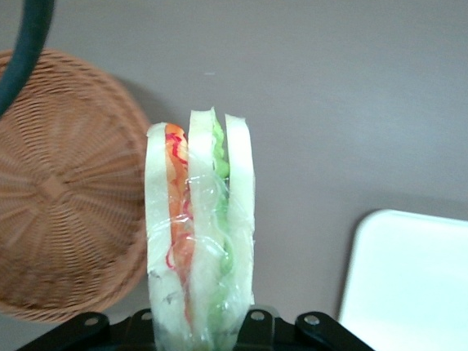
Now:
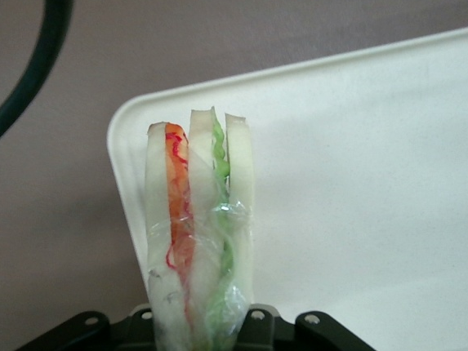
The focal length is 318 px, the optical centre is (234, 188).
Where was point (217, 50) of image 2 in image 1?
[449, 194]
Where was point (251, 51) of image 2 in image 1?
out of view
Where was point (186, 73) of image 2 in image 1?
[423, 201]
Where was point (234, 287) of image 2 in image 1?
moved
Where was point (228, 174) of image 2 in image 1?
moved
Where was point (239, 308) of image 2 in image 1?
moved
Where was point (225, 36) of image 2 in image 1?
[458, 188]
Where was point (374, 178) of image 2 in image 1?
out of view
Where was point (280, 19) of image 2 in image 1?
out of view
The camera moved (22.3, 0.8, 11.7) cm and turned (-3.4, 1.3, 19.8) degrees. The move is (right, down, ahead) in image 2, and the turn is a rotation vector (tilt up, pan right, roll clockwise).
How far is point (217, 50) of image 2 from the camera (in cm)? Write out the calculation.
Match in image 1: (449, 194)
Lens distortion: small
With the camera's turn undone = (449, 194) rotated by (3.4, -1.3, -19.8) degrees = (427, 104)
Parallax in x = 427 - 217 = 210 px
Pixels from centre = 427 - 234 = 193 px
Depth = (focal length * move right - pixels from centre * move ahead) / parallax = (318 * 22.3 - 193 * 11.7) / 210 = (7091.4 - 2258.1) / 210 = 4833.3 / 210 = 23.0 cm
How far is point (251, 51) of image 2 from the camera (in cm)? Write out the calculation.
Match in image 1: out of view, so can't triangulate
Depth by eye: about 22.5 cm
